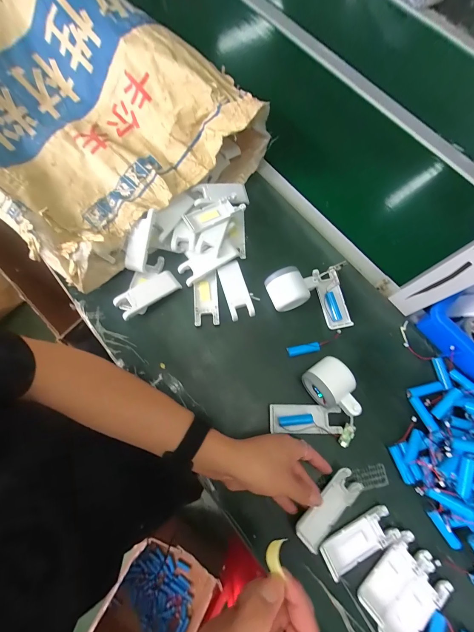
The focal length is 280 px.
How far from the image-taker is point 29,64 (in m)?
0.492

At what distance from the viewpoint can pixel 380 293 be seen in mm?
470

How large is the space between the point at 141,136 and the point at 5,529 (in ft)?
1.823

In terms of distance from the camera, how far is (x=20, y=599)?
21.7 cm

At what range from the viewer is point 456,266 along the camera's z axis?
1.095 feet

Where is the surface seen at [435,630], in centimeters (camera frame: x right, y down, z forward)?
(24.4, 38.8, 33.9)

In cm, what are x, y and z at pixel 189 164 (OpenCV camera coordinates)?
(-8.5, -26.8, 48.7)

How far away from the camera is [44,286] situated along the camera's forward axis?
3.205ft

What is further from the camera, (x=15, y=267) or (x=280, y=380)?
(x=15, y=267)

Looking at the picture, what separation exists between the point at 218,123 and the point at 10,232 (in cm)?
75.7

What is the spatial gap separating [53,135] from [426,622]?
89.4 centimetres

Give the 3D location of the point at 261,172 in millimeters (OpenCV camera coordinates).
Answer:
(49, -281, 540)

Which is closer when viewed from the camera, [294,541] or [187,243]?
[294,541]

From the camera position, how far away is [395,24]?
823 mm

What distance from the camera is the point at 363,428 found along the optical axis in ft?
1.419

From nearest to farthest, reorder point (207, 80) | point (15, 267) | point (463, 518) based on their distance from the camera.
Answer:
point (463, 518)
point (207, 80)
point (15, 267)

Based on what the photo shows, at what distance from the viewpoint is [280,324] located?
0.454 m

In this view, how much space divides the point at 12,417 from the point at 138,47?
1.802 ft

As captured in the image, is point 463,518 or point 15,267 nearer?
point 463,518

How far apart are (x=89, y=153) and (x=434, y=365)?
666 millimetres

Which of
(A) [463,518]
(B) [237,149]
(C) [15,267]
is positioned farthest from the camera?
(C) [15,267]

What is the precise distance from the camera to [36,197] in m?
0.462

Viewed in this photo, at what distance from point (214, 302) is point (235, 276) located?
0.186ft
